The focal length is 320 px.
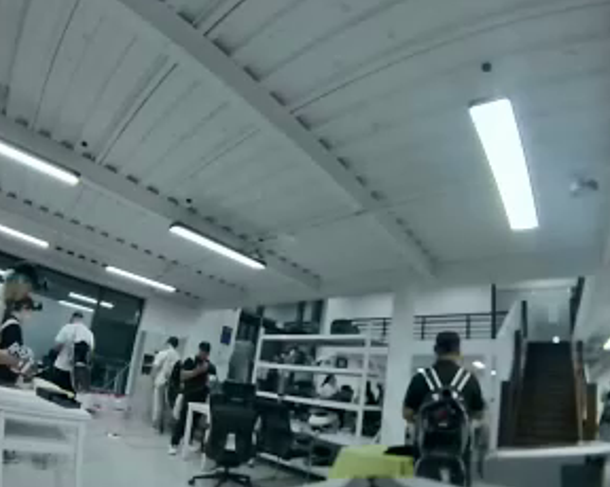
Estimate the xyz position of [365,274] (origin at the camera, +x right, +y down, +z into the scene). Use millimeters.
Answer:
(932, 461, 4905)

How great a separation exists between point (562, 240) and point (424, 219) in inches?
68.25

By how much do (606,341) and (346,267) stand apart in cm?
515.2

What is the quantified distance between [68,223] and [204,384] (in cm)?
344.7

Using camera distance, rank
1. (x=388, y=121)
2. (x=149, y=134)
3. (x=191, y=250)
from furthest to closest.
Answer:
(x=191, y=250)
(x=149, y=134)
(x=388, y=121)

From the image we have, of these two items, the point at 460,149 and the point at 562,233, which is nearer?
the point at 460,149

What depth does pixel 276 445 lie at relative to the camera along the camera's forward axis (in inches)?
125.00

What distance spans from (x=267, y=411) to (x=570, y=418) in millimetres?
7026

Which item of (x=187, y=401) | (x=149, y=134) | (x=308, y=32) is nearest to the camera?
(x=308, y=32)

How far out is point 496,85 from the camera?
1.856 metres

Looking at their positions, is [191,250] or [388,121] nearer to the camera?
[388,121]

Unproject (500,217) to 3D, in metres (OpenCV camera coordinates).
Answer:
(2.049, -0.365, 3.065)

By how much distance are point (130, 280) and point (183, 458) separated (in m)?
3.593

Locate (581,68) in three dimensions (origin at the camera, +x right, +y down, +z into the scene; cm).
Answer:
(161.7, -121.0, 151.4)

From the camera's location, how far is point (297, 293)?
5.364m

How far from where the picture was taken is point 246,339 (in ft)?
18.994

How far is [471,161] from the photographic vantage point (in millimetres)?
2526

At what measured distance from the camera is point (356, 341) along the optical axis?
417.4cm

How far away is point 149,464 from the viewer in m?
3.193

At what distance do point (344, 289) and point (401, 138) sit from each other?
115.47 inches

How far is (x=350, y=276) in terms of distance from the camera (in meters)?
5.022

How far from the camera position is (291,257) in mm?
4955
